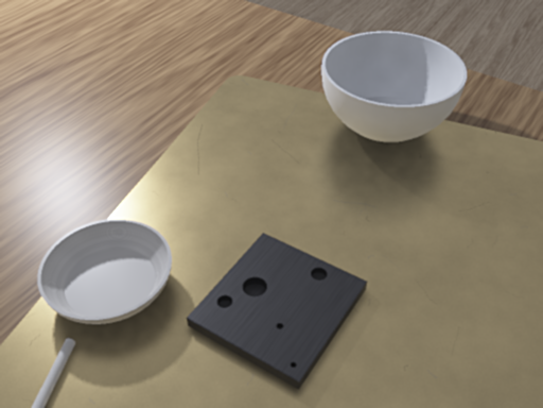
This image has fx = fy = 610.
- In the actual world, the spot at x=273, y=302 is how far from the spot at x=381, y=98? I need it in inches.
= 10
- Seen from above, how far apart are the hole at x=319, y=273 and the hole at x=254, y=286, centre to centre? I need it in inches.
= 2
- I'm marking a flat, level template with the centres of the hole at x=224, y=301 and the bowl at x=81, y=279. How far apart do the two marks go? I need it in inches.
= 3
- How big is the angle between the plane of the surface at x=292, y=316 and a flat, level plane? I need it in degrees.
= 0
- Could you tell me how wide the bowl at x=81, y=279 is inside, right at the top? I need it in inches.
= 3
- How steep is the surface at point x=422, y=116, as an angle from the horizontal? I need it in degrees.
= 84
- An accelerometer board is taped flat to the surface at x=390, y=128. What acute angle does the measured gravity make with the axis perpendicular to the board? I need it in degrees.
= 72
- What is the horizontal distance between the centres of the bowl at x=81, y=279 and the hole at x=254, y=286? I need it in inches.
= 4
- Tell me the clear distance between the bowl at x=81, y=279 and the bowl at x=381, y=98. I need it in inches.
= 7
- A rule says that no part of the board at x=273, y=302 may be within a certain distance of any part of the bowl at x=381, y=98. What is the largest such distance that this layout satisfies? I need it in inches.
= 5
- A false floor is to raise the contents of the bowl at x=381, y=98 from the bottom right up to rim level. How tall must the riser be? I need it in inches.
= 2
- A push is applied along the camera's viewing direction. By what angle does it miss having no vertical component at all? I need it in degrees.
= 44
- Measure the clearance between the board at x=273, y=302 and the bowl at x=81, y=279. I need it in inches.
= 1
